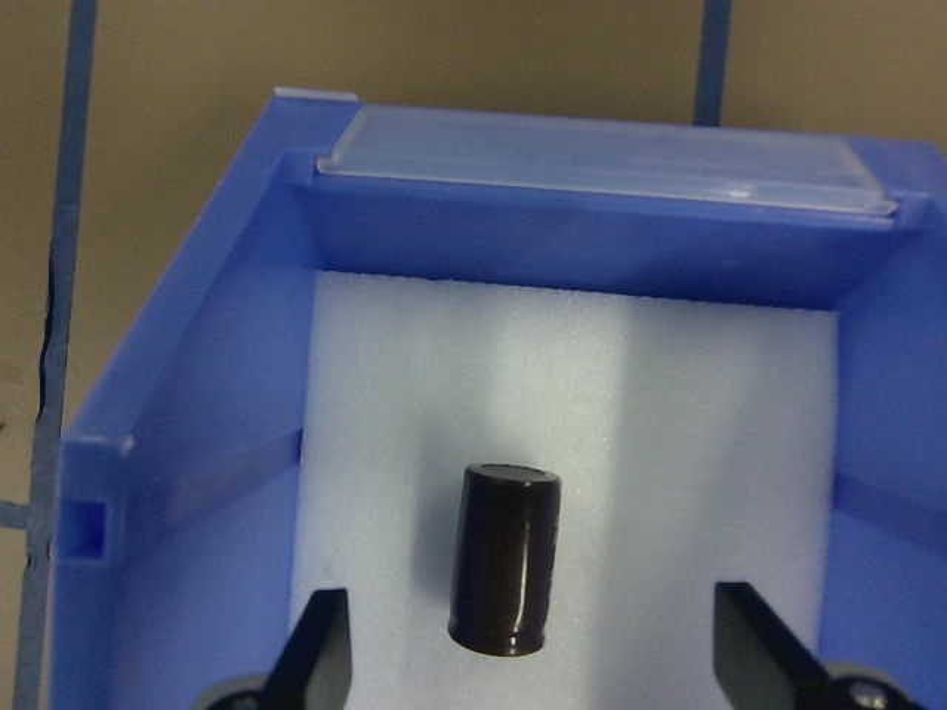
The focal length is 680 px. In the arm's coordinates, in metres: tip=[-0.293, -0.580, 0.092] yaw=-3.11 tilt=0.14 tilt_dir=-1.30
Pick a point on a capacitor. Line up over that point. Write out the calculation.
Capacitor: pixel (508, 558)
Where the gripper would land: (524, 571)
Gap right in the image ≈ -0.005 m
Gap up in the image ≈ 0.003 m
Image right, in the arm's axes = (cos(yaw), sin(yaw)) = (cos(-3.11), sin(-3.11)) = (-1.000, -0.032)
Image up, in the arm's axes = (-sin(yaw), cos(yaw)) = (0.032, -1.000)
Move = gap right × image right + gap up × image up = -0.005 × (-1.000, -0.032) + 0.003 × (0.032, -1.000) = (0.005, -0.003) m
Goal = tip + move = (-0.293, -0.580) + (0.005, -0.003) = (-0.288, -0.583) m
Length of the move = √(0.005² + (-0.003)²) = 0.006 m
Already lined up (within 0.02 m)? 0.006 < 0.02, so yes
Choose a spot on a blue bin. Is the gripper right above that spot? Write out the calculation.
Blue bin: pixel (179, 445)
Where the gripper would land: (524, 571)
Gap right in the image ≈ -0.076 m
Gap up in the image ≈ 0.039 m
Image right, in the arm's axes = (cos(yaw), sin(yaw)) = (cos(-3.11), sin(-3.11)) = (-1.000, -0.032)
Image up, in the arm's axes = (-sin(yaw), cos(yaw)) = (0.032, -1.000)
Move = gap right × image right + gap up × image up = -0.076 × (-1.000, -0.032) + 0.039 × (0.032, -1.000) = (0.077, -0.037) m
Goal = tip + move = (-0.293, -0.580) + (0.077, -0.037) = (-0.216, -0.617) m
Length of the move = √(0.077² + (-0.037)²) = 0.085 m
Lined up (within 0.02 m)? 0.085 ≥ 0.02, so no
